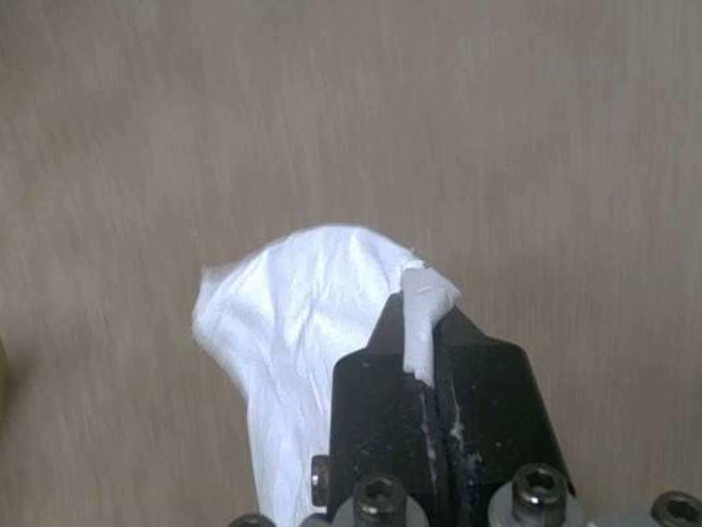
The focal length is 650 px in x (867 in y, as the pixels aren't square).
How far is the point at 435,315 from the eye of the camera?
5.31 inches

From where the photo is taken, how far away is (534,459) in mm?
101

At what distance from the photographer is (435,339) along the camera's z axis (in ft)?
0.426

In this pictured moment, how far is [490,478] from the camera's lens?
0.324ft

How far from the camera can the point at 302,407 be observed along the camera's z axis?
0.159 metres

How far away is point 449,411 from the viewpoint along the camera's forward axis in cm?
11.3
